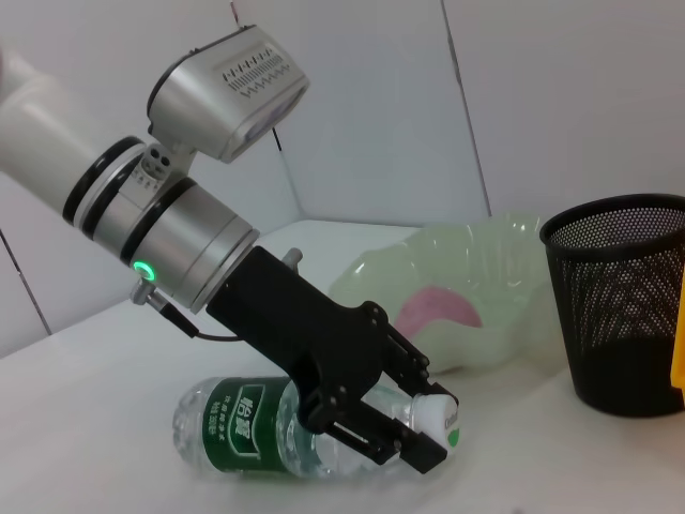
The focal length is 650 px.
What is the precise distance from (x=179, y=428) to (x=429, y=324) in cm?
17.3

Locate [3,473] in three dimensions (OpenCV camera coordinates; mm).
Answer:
(-277, 172, 522)

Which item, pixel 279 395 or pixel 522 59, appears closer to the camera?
pixel 279 395

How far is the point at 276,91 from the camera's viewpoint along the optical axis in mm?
297

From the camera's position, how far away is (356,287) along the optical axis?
0.55m

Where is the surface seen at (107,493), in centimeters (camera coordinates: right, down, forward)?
(-16.7, 16.2, 45.1)

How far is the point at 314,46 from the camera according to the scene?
83.3 cm

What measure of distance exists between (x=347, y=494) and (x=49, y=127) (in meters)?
0.25

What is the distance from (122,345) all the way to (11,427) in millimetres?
152

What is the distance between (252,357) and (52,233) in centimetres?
42.1

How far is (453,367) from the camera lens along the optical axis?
46.3cm

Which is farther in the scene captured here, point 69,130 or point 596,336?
point 596,336

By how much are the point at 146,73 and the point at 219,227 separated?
2.145 ft

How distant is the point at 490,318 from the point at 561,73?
0.23 m

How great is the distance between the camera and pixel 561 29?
0.55 metres

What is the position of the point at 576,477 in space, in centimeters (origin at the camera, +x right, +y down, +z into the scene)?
(11.5, 11.1, 33.3)

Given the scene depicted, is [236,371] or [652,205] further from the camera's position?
[236,371]

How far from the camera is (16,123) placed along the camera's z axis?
0.984 ft

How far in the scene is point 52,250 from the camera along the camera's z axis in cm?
86.7

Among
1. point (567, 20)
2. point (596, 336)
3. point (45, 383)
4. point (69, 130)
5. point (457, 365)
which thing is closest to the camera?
point (69, 130)

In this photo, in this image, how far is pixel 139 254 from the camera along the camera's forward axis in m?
0.32

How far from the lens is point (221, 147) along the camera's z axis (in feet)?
0.93

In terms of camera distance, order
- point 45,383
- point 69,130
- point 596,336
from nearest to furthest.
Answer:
point 69,130
point 596,336
point 45,383
